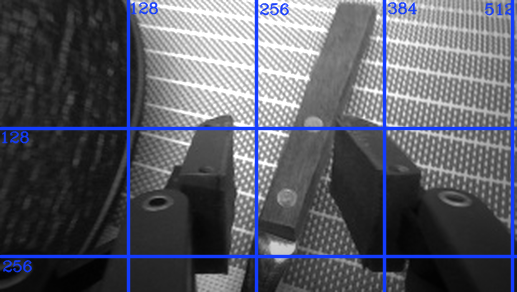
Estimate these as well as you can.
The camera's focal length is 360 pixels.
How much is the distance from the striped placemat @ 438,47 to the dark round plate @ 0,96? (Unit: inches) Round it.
7 inches.
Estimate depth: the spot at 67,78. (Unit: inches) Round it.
6 inches.
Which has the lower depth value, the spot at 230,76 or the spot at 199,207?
The spot at 199,207.
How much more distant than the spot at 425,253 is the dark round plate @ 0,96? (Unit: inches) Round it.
3 inches.
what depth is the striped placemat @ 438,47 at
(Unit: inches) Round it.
6 inches.
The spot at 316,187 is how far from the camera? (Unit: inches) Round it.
5 inches.
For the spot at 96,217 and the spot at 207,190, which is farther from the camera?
The spot at 96,217.
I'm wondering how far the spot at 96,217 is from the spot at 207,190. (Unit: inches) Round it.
2 inches.
